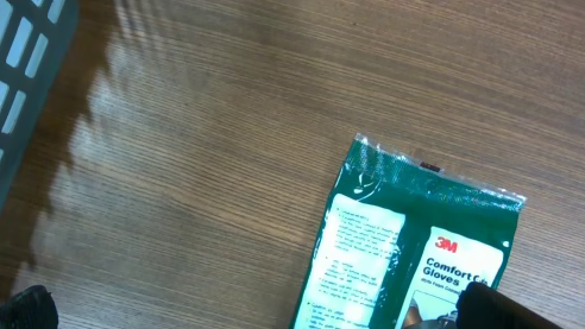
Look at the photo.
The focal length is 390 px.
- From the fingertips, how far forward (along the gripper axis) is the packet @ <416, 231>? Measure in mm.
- 154 millimeters
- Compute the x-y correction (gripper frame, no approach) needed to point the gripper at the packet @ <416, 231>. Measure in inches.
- 4 inches right, then 3 inches down
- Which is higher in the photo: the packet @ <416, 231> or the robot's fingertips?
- the packet @ <416, 231>
